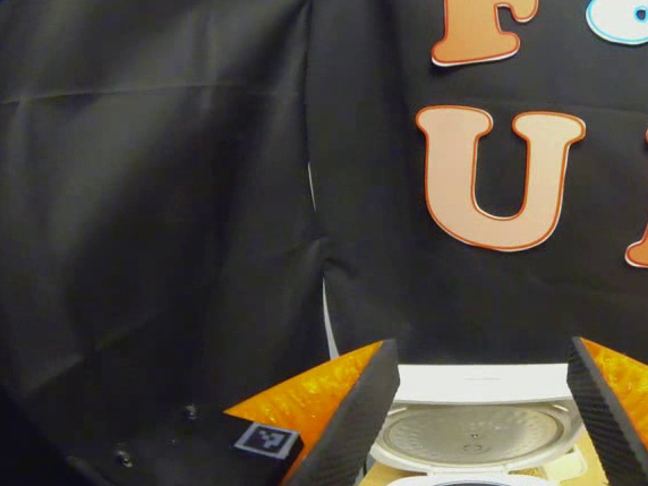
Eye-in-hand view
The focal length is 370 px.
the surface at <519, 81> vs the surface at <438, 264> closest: The surface at <519, 81>
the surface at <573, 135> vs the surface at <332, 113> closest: The surface at <573, 135>
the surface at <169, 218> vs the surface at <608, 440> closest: The surface at <608, 440>
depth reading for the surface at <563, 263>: 57.7 centimetres
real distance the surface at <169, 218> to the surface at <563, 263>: 73.2 centimetres
